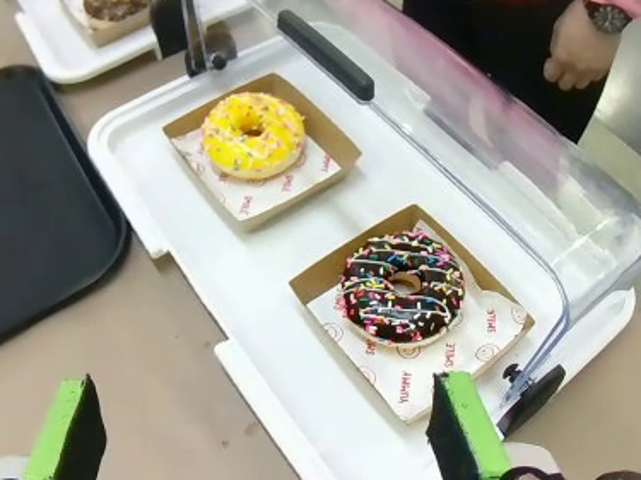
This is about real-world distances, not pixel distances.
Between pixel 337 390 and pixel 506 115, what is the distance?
223 millimetres

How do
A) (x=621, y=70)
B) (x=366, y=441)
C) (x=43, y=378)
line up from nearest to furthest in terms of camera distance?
1. (x=366, y=441)
2. (x=43, y=378)
3. (x=621, y=70)

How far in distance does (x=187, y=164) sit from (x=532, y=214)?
33.4cm

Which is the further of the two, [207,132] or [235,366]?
[207,132]

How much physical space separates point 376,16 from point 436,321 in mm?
222

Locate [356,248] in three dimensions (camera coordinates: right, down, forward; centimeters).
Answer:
(2.8, 0.7, 47.7)

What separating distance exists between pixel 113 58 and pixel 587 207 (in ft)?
1.67

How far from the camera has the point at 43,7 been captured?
2.345 ft

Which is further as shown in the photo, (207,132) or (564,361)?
(207,132)

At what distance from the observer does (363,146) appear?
56.2 cm

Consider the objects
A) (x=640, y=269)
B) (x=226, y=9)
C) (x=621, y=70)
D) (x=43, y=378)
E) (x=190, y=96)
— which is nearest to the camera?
(x=640, y=269)

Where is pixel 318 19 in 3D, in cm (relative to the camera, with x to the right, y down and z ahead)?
(-0.1, -15.2, 40.8)

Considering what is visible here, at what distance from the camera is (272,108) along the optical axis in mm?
547

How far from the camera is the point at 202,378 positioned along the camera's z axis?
450 mm

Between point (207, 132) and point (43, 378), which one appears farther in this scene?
point (207, 132)

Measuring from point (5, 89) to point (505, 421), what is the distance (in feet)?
2.04

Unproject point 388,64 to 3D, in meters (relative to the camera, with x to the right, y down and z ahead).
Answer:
(0.045, -0.113, 0.387)

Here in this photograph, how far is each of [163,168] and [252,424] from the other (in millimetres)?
252

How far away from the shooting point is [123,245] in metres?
0.51

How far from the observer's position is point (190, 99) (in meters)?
0.59

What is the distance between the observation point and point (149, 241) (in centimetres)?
48.8

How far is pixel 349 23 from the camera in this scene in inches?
16.39

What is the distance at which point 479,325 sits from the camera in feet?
1.49
